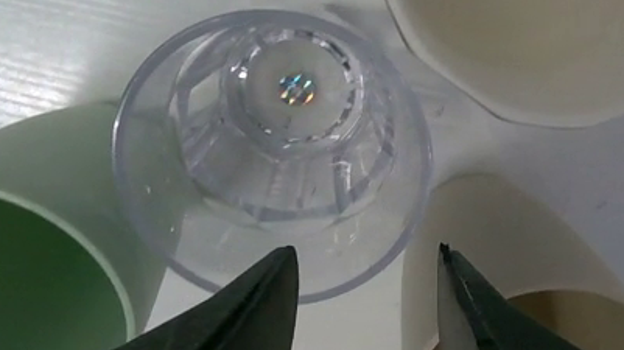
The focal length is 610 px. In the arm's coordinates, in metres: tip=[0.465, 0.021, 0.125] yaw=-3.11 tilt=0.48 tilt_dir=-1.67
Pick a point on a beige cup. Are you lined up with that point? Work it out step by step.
Beige cup: at (525, 251)
Where the gripper would land: (360, 149)
Offset right in the image ≈ 0.049 m
Offset up in the image ≈ -0.016 m
Image right, in the arm's axes = (cos(yaw), sin(yaw)) = (cos(-3.11), sin(-3.11)) = (-1.000, -0.032)
Image up, in the arm's axes = (-sin(yaw), cos(yaw)) = (0.032, -1.000)
Move = offset right × image right + offset up × image up = 0.049 × (-1.000, -0.032) + (-0.016) × (0.032, -1.000) = (-0.050, 0.014) m
New position = tip + move = (0.465, 0.021) + (-0.050, 0.014) = (0.415, 0.035) m
Distance to move = √((-0.050)² + 0.014²) = 0.052 m
Lined up (within 0.02 m)? 0.052 ≥ 0.02, so no
